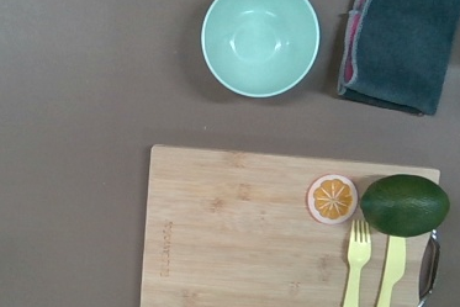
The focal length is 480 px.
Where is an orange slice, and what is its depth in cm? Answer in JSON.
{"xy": [332, 196], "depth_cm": 54.4}
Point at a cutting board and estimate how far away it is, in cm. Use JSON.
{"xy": [239, 258], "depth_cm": 56.3}
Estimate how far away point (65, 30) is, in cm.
55.0
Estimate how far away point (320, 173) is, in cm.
54.5
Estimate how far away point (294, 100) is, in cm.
54.9
